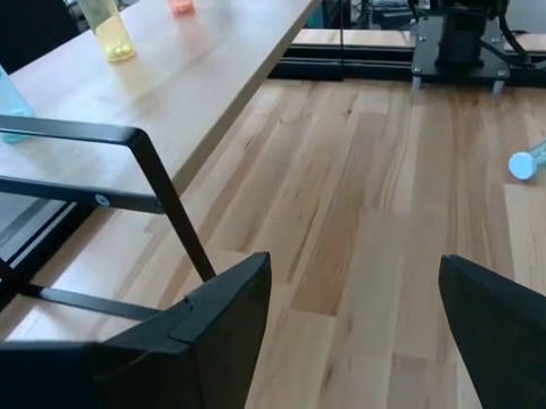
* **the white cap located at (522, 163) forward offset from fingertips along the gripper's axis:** 26 cm
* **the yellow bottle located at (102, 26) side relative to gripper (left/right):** left
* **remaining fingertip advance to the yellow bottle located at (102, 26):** 20 cm
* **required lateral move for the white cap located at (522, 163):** right
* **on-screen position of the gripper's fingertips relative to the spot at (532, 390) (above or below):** above
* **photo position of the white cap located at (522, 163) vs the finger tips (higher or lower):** higher
